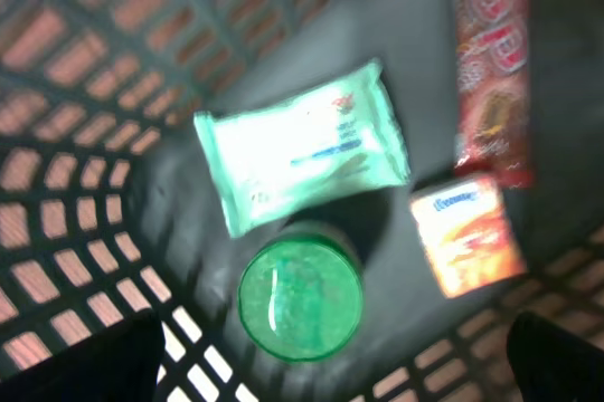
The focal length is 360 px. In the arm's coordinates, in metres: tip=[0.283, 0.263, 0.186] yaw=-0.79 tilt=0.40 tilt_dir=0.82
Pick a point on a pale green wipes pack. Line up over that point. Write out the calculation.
Pale green wipes pack: pixel (302, 145)
Where the gripper would land: (334, 260)
Error right in the image ≈ -0.022 m
Error up in the image ≈ 0.061 m
Image right, in the arm's axes = (cos(yaw), sin(yaw)) = (cos(-0.79), sin(-0.79)) = (0.704, -0.710)
Image up, in the arm's axes = (-sin(yaw), cos(yaw)) = (0.710, 0.704)
Move = error right × image right + error up × image up = -0.022 × (0.704, -0.710) + 0.061 × (0.710, 0.704) = (0.028, 0.059) m
New position = tip + move = (0.283, 0.263) + (0.028, 0.059) = (0.311, 0.322) m
Distance to move = √(0.028² + 0.059²) = 0.065 m
Lined up already (within 0.02 m)? 0.065 ≥ 0.02, so no
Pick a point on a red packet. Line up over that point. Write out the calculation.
Red packet: pixel (492, 83)
Where the gripper would land: (334, 260)
Error right in the image ≈ 0.103 m
Error up in the image ≈ 0.104 m
Image right, in the arm's axes = (cos(yaw), sin(yaw)) = (cos(-0.79), sin(-0.79)) = (0.704, -0.710)
Image up, in the arm's axes = (-sin(yaw), cos(yaw)) = (0.710, 0.704)
Move = error right × image right + error up × image up = 0.103 × (0.704, -0.710) + 0.104 × (0.710, 0.704) = (0.146, 0.000) m
New position = tip + move = (0.283, 0.263) + (0.146, 0.000) = (0.429, 0.263) m
Distance to move = √(0.146² + 0.000²) = 0.146 m
Lined up already (within 0.02 m)? 0.146 ≥ 0.02, so no
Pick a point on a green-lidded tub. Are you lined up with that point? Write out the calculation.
Green-lidded tub: pixel (300, 302)
Where the gripper would land: (334, 260)
Error right in the image ≈ -0.016 m
Error up in the image ≈ -0.021 m
Image right, in the arm's axes = (cos(yaw), sin(yaw)) = (cos(-0.79), sin(-0.79)) = (0.704, -0.710)
Image up, in the arm's axes = (-sin(yaw), cos(yaw)) = (0.710, 0.704)
Move = error right × image right + error up × image up = -0.016 × (0.704, -0.710) + (-0.021) × (0.710, 0.704) = (-0.026, -0.003) m
New position = tip + move = (0.283, 0.263) + (-0.026, -0.003) = (0.257, 0.260) m
Distance to move = √((-0.026)² + (-0.003)²) = 0.026 m
Lined up (within 0.02 m)? 0.026 ≥ 0.02, so no
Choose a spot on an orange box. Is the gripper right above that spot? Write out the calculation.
Orange box: pixel (468, 237)
Where the gripper would land: (334, 260)
Error right in the image ≈ 0.086 m
Error up in the image ≈ 0.003 m
Image right, in the arm's axes = (cos(yaw), sin(yaw)) = (cos(-0.79), sin(-0.79)) = (0.704, -0.710)
Image up, in the arm's axes = (-sin(yaw), cos(yaw)) = (0.710, 0.704)
Move = error right × image right + error up × image up = 0.086 × (0.704, -0.710) + 0.003 × (0.710, 0.704) = (0.063, -0.059) m
New position = tip + move = (0.283, 0.263) + (0.063, -0.059) = (0.346, 0.204) m
Distance to move = √(0.063² + (-0.059)²) = 0.086 m
Lined up (within 0.02 m)? 0.086 ≥ 0.02, so no
